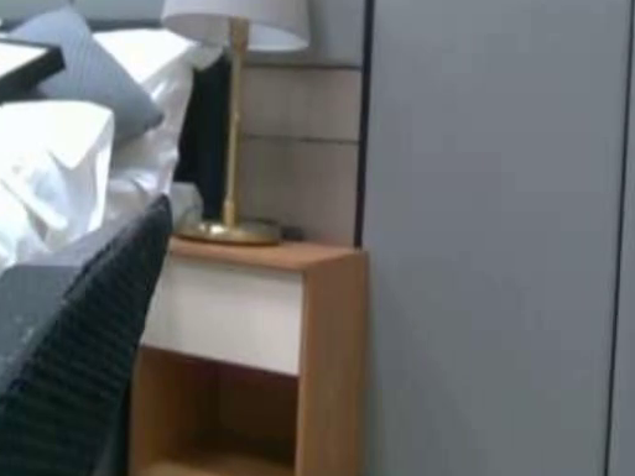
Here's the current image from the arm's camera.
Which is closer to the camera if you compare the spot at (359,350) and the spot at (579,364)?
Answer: the spot at (579,364)
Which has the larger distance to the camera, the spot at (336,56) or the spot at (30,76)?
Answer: the spot at (336,56)
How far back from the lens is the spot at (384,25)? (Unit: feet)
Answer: 4.4 feet
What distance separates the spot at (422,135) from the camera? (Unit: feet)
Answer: 4.3 feet
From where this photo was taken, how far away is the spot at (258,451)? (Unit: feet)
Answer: 4.7 feet
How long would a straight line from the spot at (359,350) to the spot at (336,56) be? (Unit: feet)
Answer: 1.7 feet
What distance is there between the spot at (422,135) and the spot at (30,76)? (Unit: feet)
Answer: 2.5 feet
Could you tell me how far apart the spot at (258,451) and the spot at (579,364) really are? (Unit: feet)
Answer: 2.4 feet
